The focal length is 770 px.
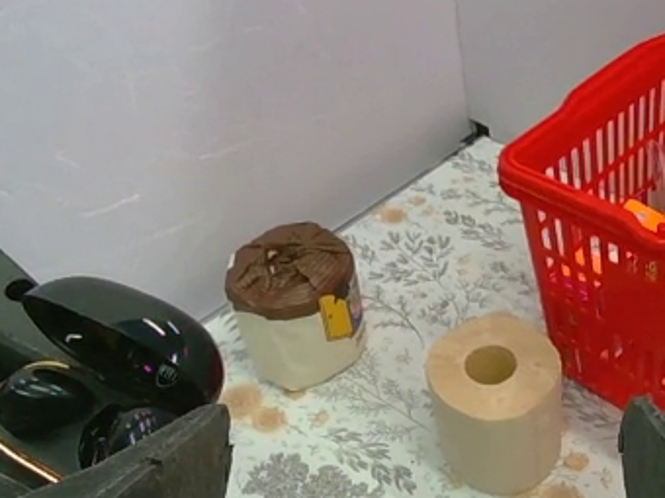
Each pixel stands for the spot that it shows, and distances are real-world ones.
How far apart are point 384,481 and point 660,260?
12.18 inches

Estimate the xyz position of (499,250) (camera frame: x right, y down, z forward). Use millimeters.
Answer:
(185, 2, 838)

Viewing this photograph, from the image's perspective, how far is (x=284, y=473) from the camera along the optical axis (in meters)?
0.675

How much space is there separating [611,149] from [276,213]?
412 mm

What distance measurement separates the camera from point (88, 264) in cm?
79.8

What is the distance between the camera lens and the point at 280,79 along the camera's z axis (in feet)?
2.777

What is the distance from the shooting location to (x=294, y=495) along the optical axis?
2.149 feet

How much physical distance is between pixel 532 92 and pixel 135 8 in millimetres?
468

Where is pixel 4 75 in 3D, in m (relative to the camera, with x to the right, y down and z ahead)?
(-0.265, -0.140, 0.681)

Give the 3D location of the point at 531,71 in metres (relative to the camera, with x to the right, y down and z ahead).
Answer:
(0.239, -0.212, 0.921)

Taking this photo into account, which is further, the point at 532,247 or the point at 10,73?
the point at 10,73

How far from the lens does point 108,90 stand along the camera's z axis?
739 mm

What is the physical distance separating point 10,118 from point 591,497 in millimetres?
579

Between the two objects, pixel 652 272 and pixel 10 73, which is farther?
pixel 10 73

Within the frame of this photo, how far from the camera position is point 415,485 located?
636 mm

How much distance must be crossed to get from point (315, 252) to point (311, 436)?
168 mm

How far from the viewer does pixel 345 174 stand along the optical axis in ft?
3.153

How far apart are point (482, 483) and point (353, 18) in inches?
20.67

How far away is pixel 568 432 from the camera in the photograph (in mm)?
641

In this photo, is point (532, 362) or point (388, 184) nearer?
point (532, 362)

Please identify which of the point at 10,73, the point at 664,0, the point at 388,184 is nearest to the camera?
the point at 10,73

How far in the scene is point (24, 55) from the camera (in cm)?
68.4

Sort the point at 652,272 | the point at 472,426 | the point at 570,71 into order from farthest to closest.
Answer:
the point at 570,71
the point at 472,426
the point at 652,272
